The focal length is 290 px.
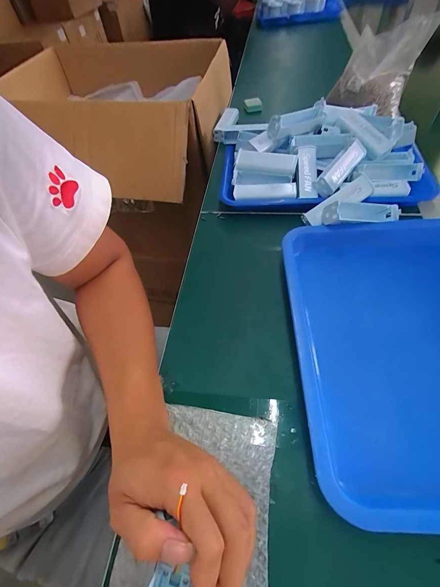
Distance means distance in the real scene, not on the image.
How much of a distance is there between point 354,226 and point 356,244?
0.025m

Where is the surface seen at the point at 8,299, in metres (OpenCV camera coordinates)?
(-0.163, 0.005, 0.219)

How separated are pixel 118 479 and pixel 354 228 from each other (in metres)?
0.389

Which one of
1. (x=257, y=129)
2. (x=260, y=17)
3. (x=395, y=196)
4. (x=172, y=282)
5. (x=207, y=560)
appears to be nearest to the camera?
(x=207, y=560)

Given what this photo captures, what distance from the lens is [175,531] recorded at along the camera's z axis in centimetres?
17.7

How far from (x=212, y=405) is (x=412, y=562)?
0.641 feet

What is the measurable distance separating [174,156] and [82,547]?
59.7 centimetres

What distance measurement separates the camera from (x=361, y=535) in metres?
0.227

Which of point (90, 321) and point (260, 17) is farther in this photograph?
point (260, 17)

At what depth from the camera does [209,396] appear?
30.6 centimetres

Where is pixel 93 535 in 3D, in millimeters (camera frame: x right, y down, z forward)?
(-157, 299, 352)

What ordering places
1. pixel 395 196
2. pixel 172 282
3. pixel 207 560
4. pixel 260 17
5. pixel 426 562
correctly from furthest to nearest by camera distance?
pixel 260 17, pixel 172 282, pixel 395 196, pixel 426 562, pixel 207 560

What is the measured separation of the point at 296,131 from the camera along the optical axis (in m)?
0.486

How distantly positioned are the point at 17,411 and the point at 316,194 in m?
0.459

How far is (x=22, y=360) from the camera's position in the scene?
241mm

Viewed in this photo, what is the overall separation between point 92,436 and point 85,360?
9.0cm

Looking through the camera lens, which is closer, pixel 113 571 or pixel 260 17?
pixel 113 571

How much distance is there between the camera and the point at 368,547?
22.3 centimetres

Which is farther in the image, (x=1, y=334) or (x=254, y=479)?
(x=254, y=479)

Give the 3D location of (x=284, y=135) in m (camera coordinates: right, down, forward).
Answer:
(0.111, -0.271, 0.492)

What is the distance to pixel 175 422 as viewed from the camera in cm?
29.4

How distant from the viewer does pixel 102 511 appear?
37.0 centimetres

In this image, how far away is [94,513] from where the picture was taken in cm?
37.0
